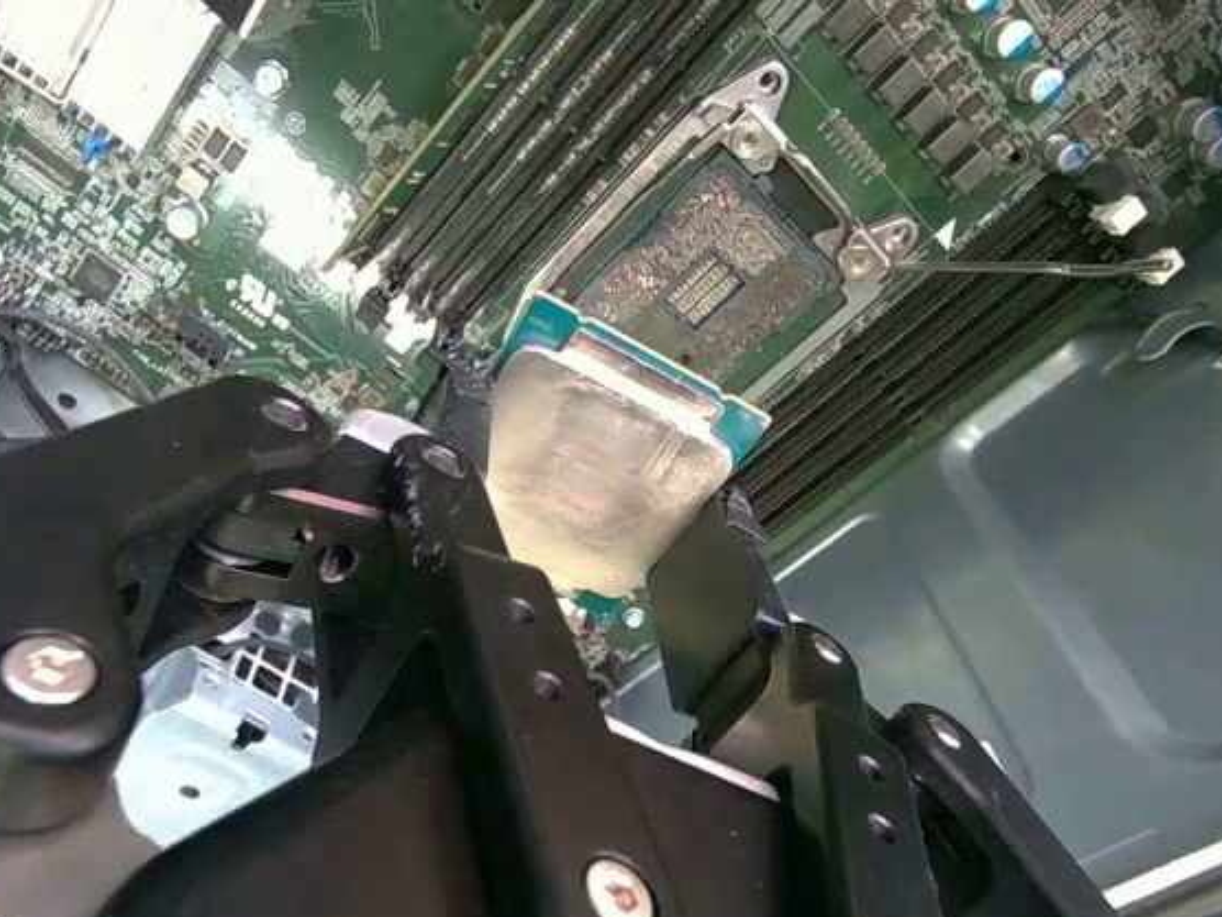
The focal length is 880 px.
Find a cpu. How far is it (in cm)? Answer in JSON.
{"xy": [590, 454], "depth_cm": 14.4}
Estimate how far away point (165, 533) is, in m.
0.08
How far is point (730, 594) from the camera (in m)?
0.13
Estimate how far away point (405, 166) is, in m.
0.23
